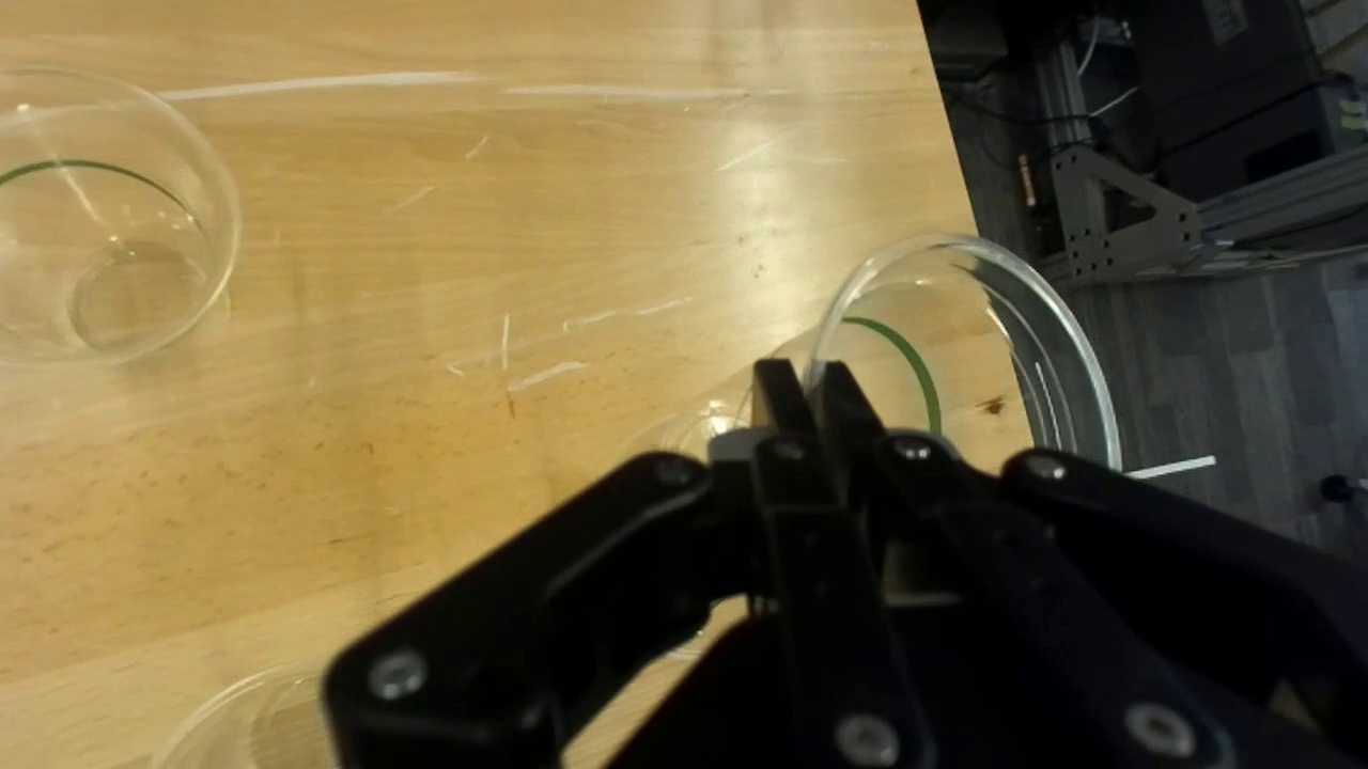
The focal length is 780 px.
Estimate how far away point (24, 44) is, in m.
0.328
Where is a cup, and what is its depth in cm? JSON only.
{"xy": [121, 222], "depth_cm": 33.2}
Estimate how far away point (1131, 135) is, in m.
1.808
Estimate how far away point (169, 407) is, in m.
0.329
